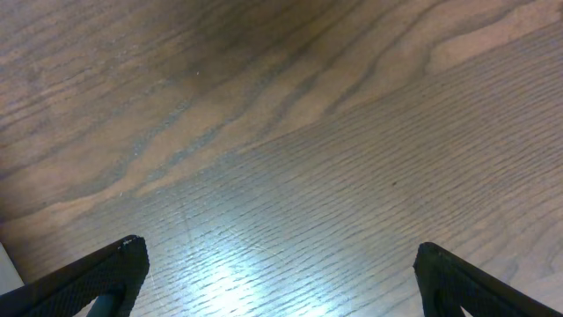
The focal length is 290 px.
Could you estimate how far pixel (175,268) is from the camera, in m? Somewhere near 0.206 m.
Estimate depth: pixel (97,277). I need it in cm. Close to 7.1 cm.
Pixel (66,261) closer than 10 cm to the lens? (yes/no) No.
